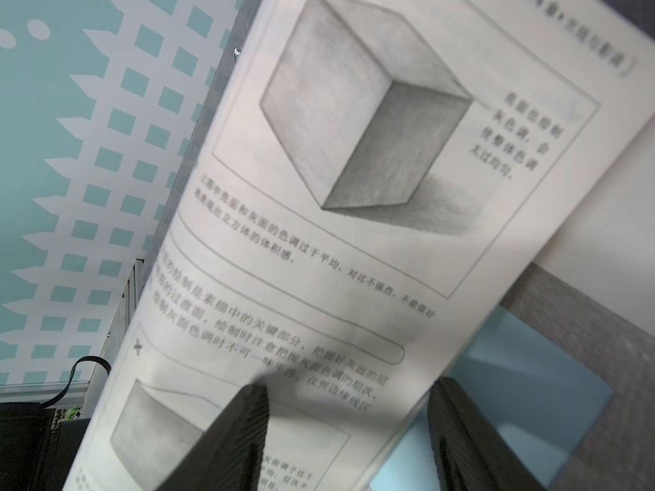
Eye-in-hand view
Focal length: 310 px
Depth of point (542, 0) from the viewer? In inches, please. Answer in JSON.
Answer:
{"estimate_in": 2.4}
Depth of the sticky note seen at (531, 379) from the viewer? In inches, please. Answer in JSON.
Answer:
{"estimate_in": 3.4}
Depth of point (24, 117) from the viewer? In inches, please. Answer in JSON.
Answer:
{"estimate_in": 17.3}
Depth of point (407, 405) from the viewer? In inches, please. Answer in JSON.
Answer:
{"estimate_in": 4.1}
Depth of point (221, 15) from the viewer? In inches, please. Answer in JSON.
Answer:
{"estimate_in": 19.0}
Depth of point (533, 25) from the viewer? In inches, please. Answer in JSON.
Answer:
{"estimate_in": 2.5}
